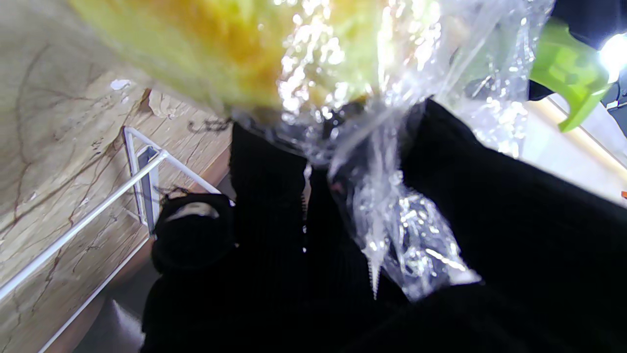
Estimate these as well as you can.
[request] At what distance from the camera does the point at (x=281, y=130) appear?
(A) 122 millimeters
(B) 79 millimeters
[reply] B
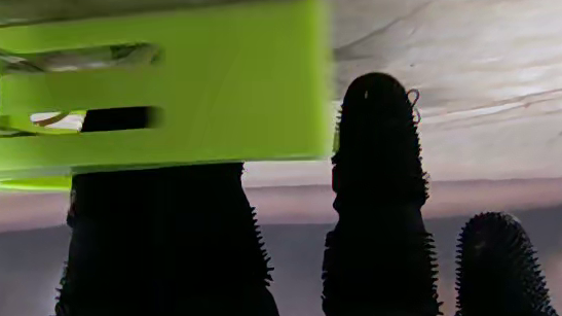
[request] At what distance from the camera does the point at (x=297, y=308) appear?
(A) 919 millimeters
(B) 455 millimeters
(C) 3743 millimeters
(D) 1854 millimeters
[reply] B
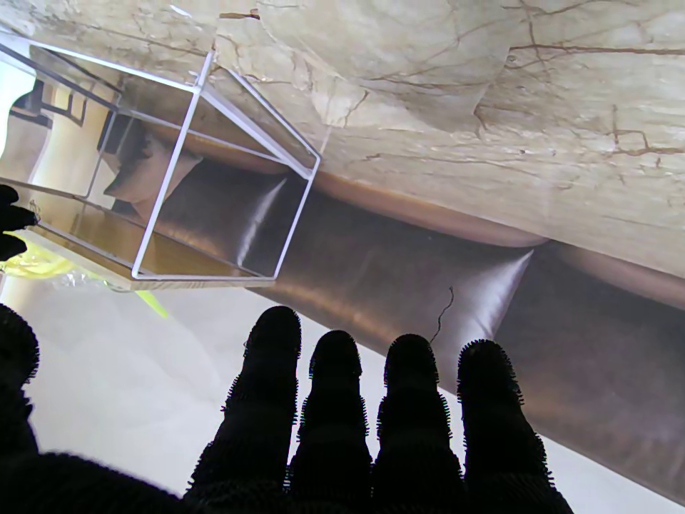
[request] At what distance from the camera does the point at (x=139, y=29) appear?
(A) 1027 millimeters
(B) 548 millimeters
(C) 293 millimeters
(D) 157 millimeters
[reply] C
